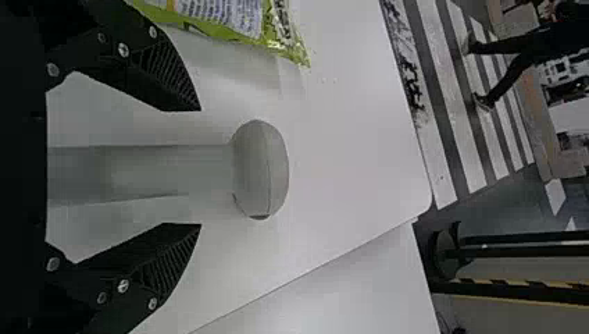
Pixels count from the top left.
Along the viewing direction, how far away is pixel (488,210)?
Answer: About 9.6 feet.
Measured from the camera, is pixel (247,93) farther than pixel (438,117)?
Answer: No.
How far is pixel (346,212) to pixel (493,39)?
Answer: About 19.9 feet.
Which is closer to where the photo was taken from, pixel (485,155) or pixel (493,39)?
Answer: Pixel (485,155).
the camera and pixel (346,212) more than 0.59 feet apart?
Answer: Yes.
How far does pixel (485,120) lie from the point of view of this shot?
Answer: About 11.7 feet.
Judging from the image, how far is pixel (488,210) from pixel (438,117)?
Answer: About 3.7 feet.
